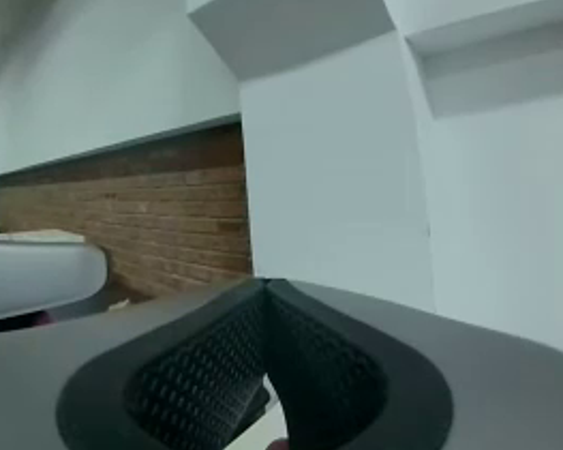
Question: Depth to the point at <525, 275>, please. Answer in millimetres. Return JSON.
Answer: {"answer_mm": 615}

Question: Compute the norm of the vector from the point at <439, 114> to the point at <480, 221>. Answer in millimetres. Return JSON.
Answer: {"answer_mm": 249}

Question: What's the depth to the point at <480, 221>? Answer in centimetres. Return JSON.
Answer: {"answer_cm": 64.9}

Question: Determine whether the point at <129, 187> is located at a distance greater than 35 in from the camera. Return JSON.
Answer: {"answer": true}

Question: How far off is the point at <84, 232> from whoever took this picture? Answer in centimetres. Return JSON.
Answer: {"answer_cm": 173.7}

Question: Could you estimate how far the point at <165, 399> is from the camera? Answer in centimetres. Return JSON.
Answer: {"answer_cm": 7.3}

